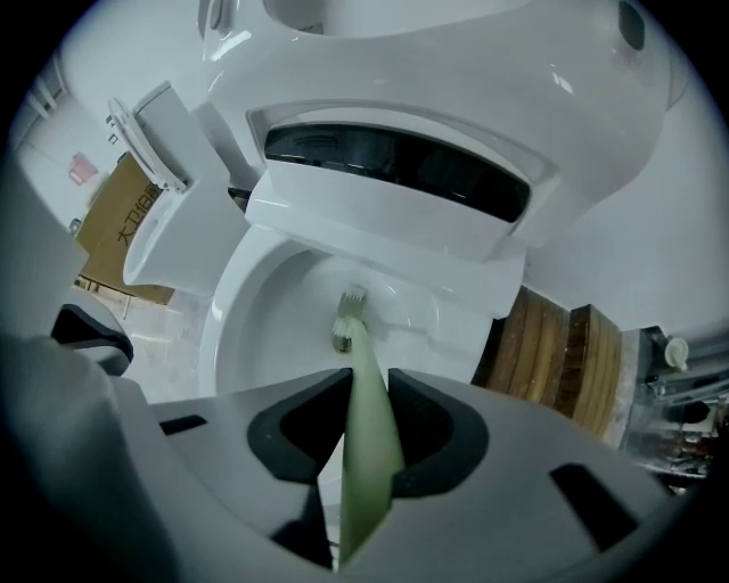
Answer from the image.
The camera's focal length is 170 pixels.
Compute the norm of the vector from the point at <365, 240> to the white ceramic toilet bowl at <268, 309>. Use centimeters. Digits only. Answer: 24.4
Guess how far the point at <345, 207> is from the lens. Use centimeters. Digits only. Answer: 18.3
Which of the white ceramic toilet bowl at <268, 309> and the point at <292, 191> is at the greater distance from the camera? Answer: white ceramic toilet bowl at <268, 309>
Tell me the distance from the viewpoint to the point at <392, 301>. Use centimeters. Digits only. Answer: 34.1
